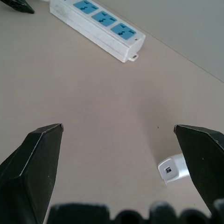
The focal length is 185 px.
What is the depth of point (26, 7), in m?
0.34
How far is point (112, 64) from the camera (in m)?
0.33
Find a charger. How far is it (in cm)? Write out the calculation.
Position in the image: (174, 169)
Edge pixels: (169, 157), (177, 180)
Span in the image = sqrt((177 - 169)^2 + (180 - 157)^2) = 24 px
True span ≈ 2.7 cm
Depth = focal length * true span / span in the image = 185 * 2.7 / 24 = 20.8 cm
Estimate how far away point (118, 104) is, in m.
0.28
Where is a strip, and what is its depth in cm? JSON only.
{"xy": [97, 29], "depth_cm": 32.4}
